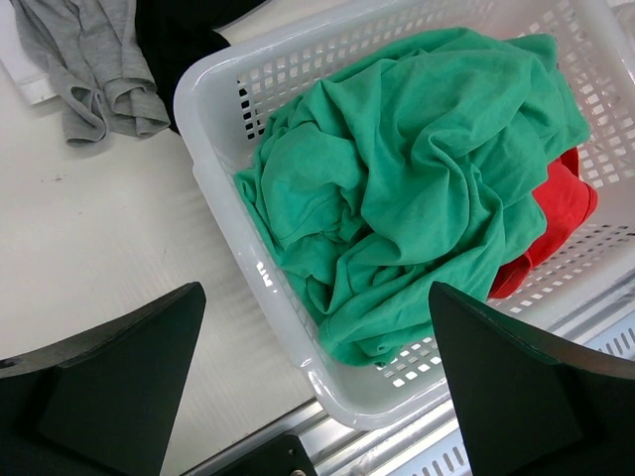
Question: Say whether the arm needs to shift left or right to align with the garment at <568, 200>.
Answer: Right for the garment at <568, 200>.

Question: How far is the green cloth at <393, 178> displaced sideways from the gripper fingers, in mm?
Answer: Looks like 50 mm to the right.

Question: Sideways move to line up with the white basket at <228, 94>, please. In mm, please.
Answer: Maybe 63 mm to the left.

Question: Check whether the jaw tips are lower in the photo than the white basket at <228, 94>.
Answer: Yes.

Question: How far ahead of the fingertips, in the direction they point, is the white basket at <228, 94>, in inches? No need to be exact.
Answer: 7 in ahead.

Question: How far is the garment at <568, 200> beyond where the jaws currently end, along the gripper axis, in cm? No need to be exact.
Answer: That'd be 14 cm.

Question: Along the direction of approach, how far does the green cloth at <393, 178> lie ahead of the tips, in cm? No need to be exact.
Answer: 11 cm.

